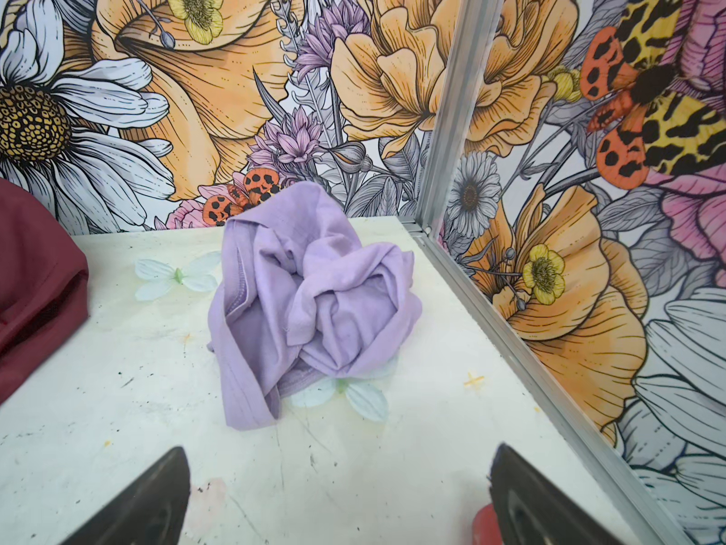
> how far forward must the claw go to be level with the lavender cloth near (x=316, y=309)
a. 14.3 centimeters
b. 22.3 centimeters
a. 14.3 centimeters
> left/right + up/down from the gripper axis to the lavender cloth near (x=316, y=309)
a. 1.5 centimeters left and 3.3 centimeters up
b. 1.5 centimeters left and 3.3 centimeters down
b. 1.5 centimeters left and 3.3 centimeters down
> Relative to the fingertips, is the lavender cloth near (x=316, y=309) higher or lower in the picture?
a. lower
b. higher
b. higher
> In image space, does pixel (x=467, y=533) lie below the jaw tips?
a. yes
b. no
a. yes
